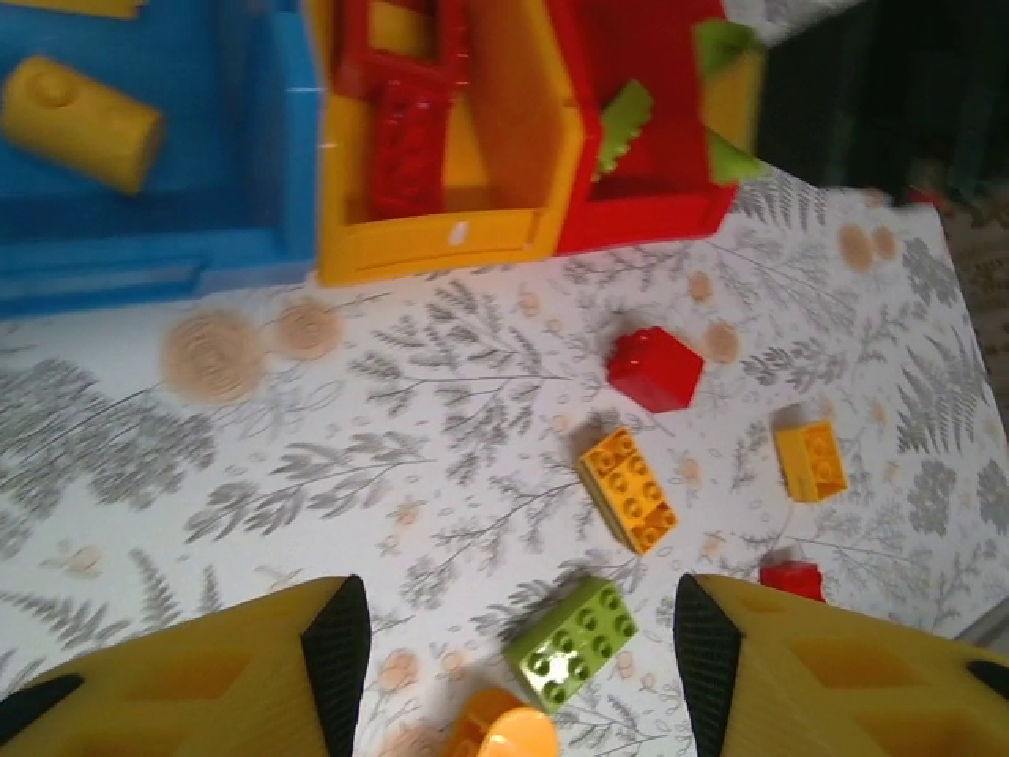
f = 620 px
(1) If you cut the picture in two and binned the half with the part of the blue container at (158,221), which half, left or right, did you bin?
Solution: left
(2) Does dragging the blue container at (158,221) leftward take it away from the middle of the image?
Solution: yes
